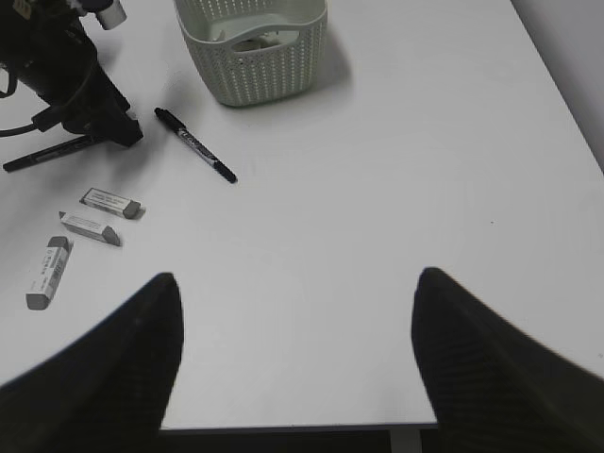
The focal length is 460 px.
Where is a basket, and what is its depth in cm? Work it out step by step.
Location: (257, 49)
Opposite edges: (191, 53), (322, 53)
Size in the image = 322 − 191 = 131 px
Physical size ≈ 13.7 cm
Distance = focal length × physical size ÷ size in the image = 460 × 13.7 ÷ 131 = 48.1 cm
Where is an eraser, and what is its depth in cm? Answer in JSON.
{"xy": [97, 198], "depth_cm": 43.4}
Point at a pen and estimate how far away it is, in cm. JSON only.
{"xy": [173, 123], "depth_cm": 49.4}
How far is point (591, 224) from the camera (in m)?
0.399
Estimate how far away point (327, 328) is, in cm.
35.5
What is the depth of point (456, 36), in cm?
57.3
